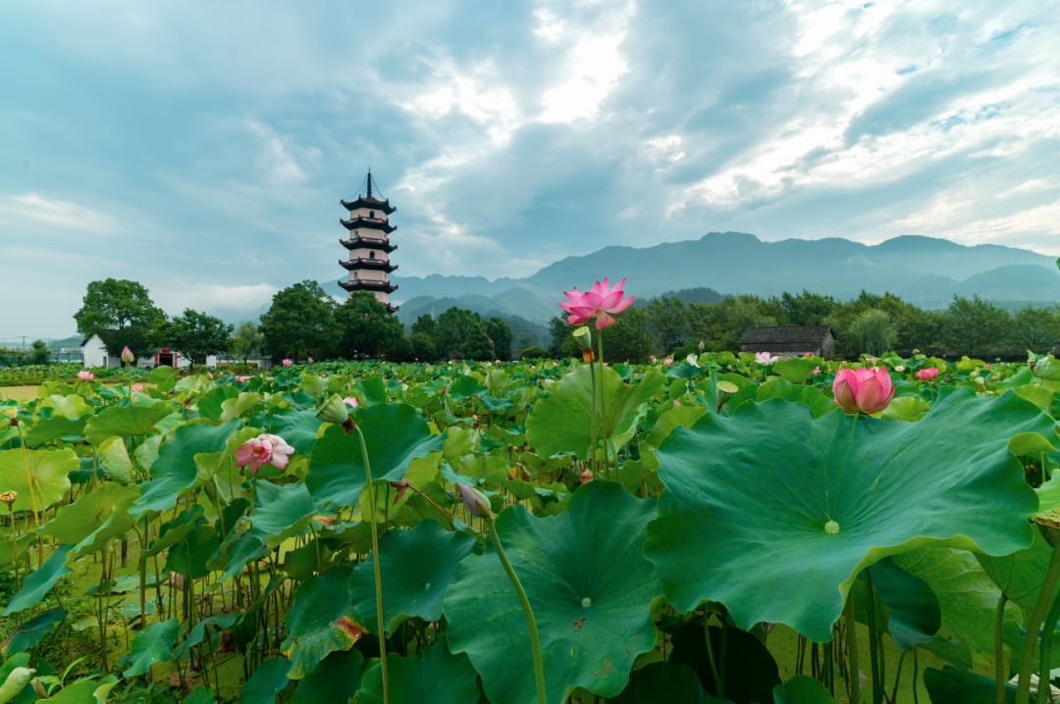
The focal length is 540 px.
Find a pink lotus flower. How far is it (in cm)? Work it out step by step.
Pixel: (596, 304)
Edges: (564, 309), (635, 296)
Size in pixels = √((635 - 564)² + (309 - 296)²) = 72 px
Real size ≈ 21.0 cm
Depth = focal length · real size / size in pixels = 540 · 21.0 / 72 = 157.5 cm
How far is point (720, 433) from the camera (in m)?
1.51
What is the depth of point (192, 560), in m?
1.58
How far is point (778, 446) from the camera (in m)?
1.50
